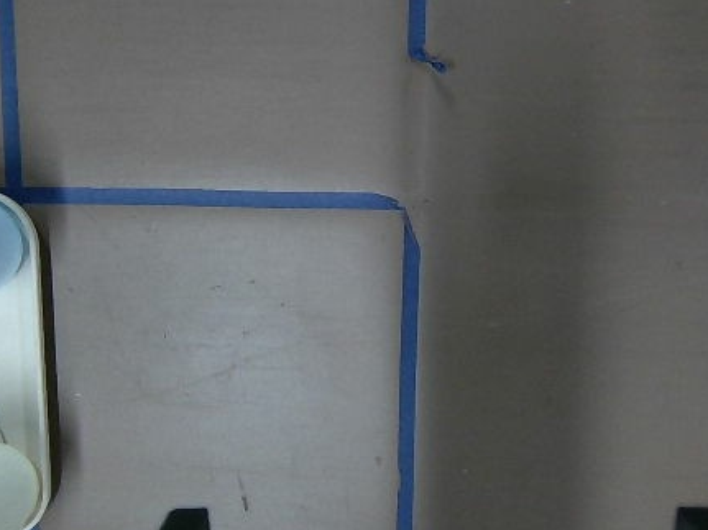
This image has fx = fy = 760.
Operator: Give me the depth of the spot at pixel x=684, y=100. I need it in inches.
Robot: 17.0
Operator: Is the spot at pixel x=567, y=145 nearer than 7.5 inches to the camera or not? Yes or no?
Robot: No
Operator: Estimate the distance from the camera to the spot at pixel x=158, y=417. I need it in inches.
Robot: 19.2
